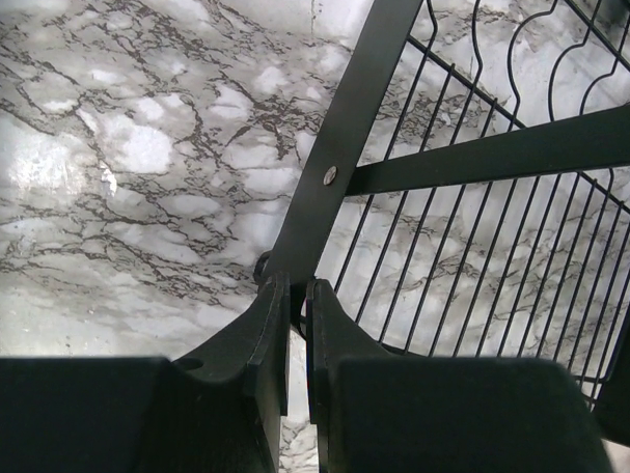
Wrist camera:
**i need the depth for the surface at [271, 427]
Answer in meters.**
0.072 m

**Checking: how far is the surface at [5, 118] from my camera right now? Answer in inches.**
6.3 in

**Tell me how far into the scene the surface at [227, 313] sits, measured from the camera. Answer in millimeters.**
200 mm

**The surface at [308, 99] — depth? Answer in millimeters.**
210 mm

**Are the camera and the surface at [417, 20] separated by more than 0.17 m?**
yes

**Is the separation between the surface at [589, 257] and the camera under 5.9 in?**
no

